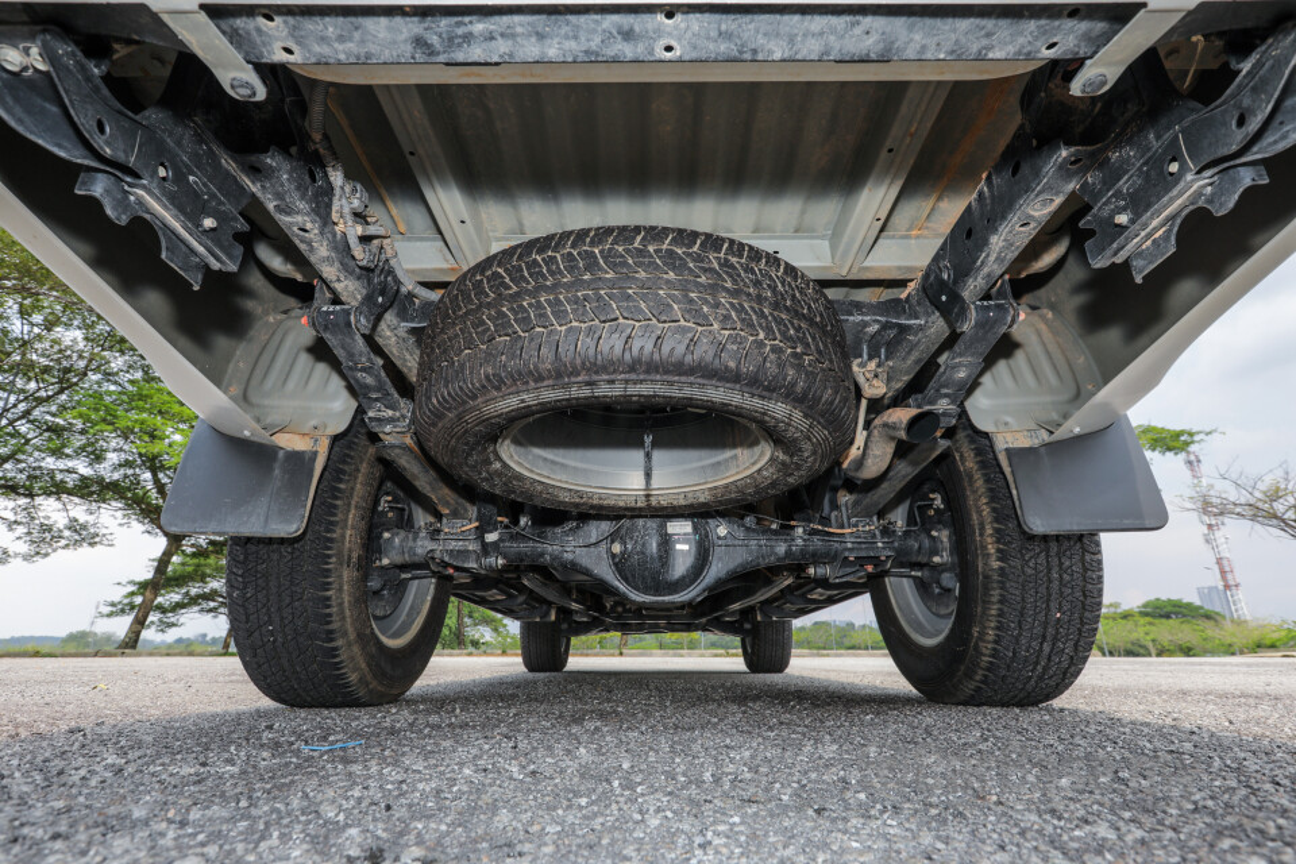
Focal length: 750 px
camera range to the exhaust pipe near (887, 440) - 169 cm
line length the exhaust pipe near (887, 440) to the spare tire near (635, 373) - 75 cm
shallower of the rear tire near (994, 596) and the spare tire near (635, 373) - The spare tire
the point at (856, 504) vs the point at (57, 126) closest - The point at (57, 126)
